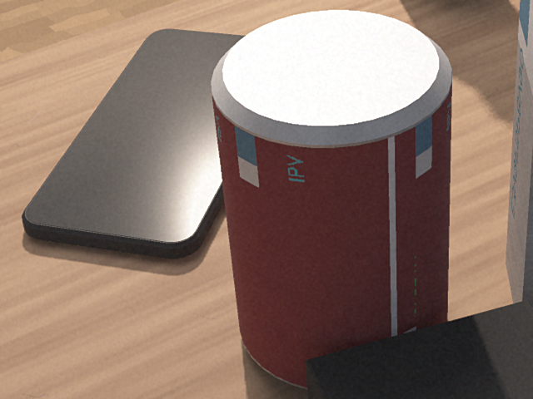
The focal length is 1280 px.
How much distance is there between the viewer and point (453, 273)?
1.559 feet

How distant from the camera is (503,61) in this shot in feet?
1.929

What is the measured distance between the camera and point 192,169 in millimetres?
525

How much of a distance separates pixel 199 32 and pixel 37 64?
8.0 cm

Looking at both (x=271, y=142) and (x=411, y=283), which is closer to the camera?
(x=271, y=142)

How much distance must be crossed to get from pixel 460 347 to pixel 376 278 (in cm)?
3.6

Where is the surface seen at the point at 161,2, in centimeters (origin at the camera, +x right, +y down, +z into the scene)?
(-19.5, -36.5, 235.8)

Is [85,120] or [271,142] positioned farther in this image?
[85,120]

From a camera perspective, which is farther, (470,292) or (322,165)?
(470,292)

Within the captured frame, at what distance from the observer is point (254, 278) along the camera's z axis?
41.1cm

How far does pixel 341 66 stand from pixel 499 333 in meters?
0.100

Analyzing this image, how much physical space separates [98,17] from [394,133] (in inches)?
79.50

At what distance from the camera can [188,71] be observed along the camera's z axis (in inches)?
23.03

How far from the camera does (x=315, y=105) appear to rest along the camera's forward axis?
37.3cm

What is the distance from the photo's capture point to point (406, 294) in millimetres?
407

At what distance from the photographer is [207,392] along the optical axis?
43.6 centimetres

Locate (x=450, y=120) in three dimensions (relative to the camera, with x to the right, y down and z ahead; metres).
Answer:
(0.056, -0.024, 0.391)
